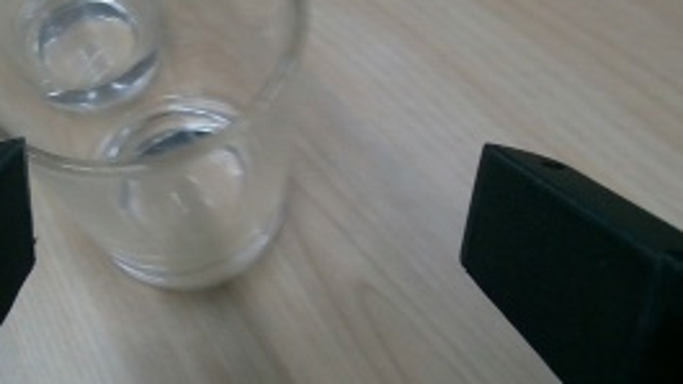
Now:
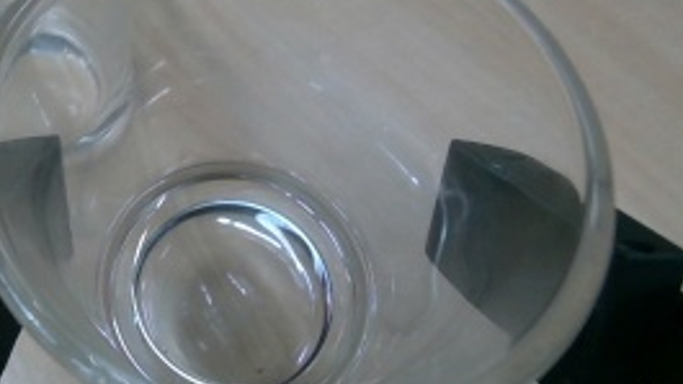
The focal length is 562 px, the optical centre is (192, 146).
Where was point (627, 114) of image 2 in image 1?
[632, 42]
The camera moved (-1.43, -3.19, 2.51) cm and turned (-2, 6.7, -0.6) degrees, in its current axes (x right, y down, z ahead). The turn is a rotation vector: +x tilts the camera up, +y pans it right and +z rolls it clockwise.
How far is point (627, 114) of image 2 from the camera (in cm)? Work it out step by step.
In image 1: (632, 42)
Lens distortion: small
Corrected for the turn = (632, 42) rotated by (2, -6.7, 0.6) degrees = (538, 35)
Parallax in x = 538 − 627 = -89 px
Pixels from centre = 538 − 192 = 346 px
Depth = (focal length × move right − pixels from centre × move ahead) ÷ parallax = (562 × (-1.43) − 346 × 2.51) ÷ (-89) = (-803.66 − 868.46) ÷ (-89) = -1672.12 ÷ (-89) = 18.8 cm
